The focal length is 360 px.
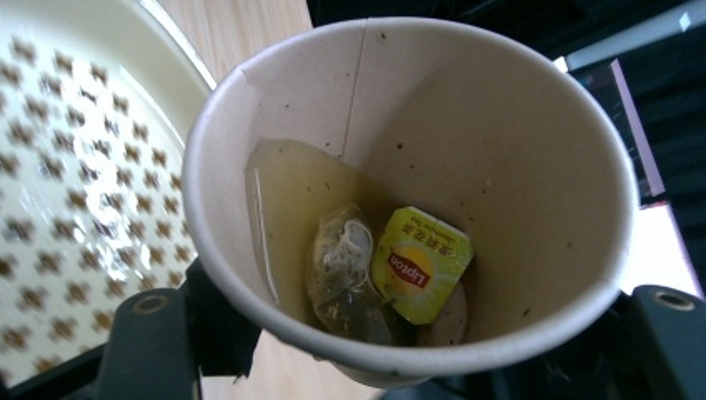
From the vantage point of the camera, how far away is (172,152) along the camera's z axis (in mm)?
158

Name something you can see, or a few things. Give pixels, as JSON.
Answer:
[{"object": "paper cup", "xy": [408, 190]}]

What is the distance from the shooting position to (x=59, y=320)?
10.9cm

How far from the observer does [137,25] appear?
140mm

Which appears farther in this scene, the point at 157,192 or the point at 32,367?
the point at 157,192

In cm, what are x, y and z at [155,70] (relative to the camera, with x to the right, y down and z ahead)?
(-8.2, -5.4, 15.0)

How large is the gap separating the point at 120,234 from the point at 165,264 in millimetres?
20

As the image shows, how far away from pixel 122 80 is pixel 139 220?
5.8 cm

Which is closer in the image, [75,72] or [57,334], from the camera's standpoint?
[57,334]

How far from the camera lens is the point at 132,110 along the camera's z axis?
0.486 feet

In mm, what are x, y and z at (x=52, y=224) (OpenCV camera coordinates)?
(-97, 8, 116)

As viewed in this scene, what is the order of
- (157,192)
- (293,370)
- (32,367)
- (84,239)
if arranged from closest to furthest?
(32,367), (84,239), (157,192), (293,370)

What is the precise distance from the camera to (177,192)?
15.6cm

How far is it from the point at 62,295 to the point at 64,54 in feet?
0.283

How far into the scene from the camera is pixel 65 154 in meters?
0.125

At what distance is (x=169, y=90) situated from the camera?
0.154 meters

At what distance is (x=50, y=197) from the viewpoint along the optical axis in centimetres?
11.7

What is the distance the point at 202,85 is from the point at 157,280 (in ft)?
0.269
